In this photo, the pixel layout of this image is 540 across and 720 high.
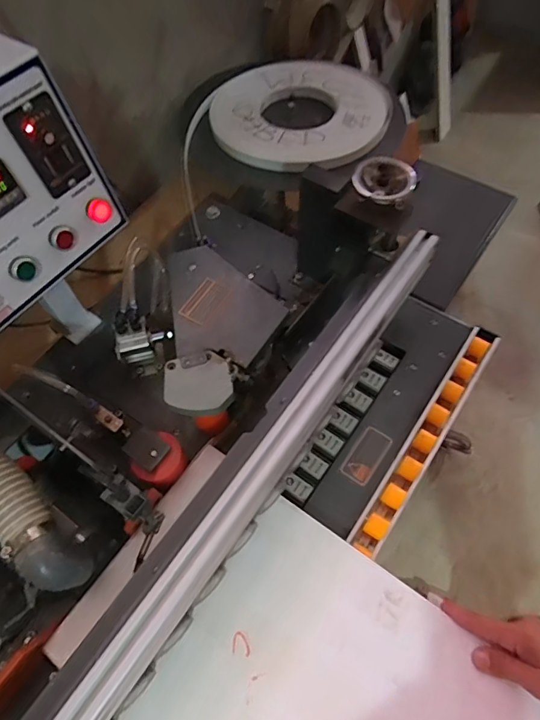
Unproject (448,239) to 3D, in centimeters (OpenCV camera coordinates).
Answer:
(39.3, -26.5, 102.9)

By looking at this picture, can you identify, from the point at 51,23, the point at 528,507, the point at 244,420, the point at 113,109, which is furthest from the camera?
the point at 528,507

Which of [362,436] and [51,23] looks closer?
[362,436]

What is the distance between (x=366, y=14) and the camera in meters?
1.42

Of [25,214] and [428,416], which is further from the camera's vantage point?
[428,416]

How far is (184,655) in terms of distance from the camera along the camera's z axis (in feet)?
1.65

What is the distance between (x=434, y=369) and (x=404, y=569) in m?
0.79

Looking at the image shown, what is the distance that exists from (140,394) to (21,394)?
0.17 m

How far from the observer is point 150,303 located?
29.51 inches

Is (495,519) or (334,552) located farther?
(495,519)

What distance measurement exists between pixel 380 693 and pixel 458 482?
0.94 m

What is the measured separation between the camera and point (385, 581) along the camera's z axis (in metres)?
0.53

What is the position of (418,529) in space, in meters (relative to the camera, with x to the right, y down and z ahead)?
(0.411, 0.470, 1.295)

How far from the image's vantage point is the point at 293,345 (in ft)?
2.34

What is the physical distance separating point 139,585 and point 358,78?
105.7cm

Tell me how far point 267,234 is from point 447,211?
398 mm

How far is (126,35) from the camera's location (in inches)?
41.30

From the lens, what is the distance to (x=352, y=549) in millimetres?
551

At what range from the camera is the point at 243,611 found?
528 mm

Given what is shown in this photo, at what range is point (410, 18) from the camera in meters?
1.69

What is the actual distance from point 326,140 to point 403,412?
0.59m

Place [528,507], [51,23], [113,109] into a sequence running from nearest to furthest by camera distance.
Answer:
1. [51,23]
2. [113,109]
3. [528,507]

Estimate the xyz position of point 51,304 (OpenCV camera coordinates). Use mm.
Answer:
(-323, -82, 690)
